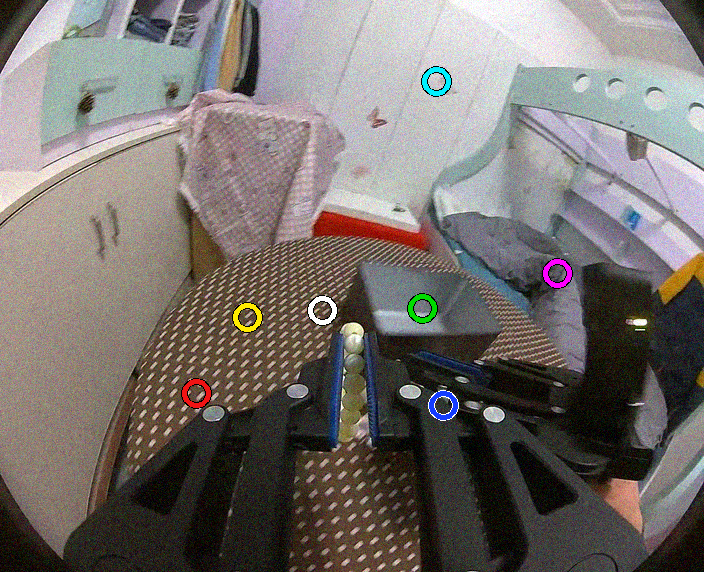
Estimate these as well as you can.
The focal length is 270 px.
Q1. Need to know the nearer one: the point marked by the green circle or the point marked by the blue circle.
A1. the point marked by the blue circle

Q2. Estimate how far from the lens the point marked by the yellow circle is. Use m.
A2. about 0.253 metres

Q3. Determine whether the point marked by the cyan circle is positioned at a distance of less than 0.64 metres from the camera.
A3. no

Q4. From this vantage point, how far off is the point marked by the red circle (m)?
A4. about 0.172 metres

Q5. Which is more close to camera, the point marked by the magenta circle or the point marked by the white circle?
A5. the point marked by the white circle

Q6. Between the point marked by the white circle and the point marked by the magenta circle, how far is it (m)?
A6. about 1.062 metres

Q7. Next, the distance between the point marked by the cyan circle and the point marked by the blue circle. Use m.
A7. about 1.723 metres

